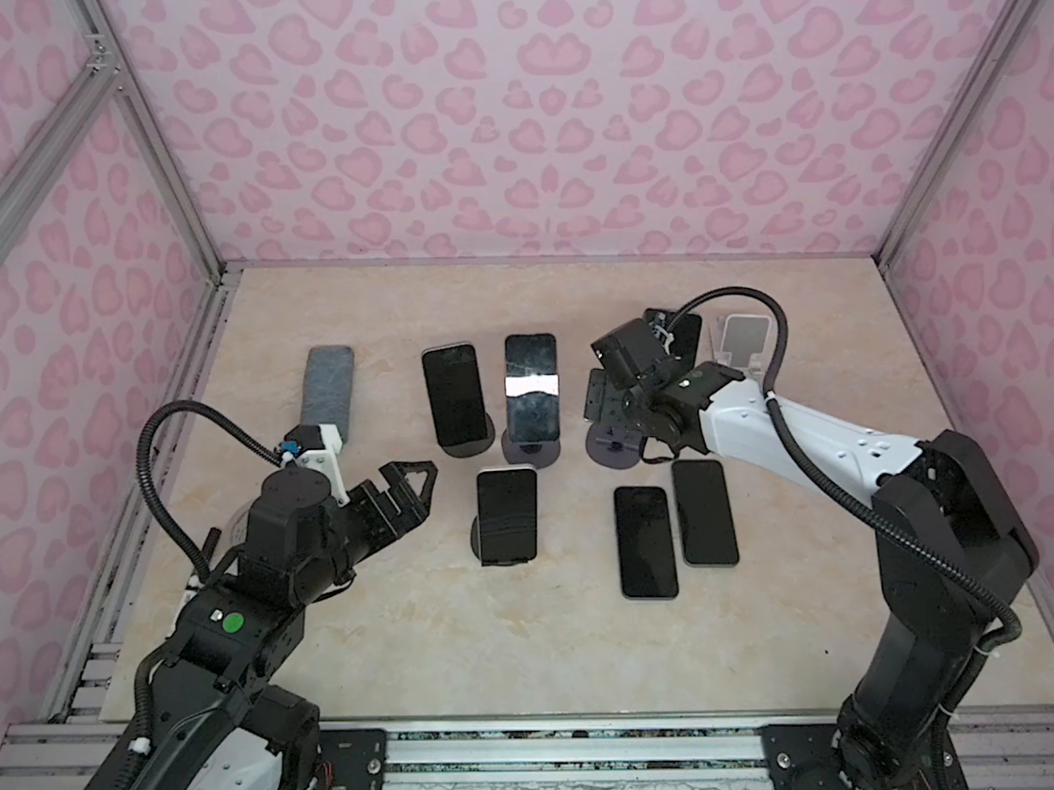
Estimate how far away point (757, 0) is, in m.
0.931
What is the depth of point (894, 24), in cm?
95.0
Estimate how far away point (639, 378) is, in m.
0.711
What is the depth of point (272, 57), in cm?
97.6
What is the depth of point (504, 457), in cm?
98.8
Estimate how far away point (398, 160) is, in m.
1.103
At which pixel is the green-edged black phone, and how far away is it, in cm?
(701, 486), 94.8 cm
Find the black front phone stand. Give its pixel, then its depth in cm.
(483, 562), 86.1 cm
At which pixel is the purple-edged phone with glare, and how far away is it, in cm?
(532, 383), 94.4 cm
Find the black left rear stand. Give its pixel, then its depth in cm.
(470, 448), 100.2 cm
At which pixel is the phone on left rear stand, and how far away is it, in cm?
(453, 377), 91.3 cm
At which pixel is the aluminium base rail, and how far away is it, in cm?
(1023, 763), 76.4 cm
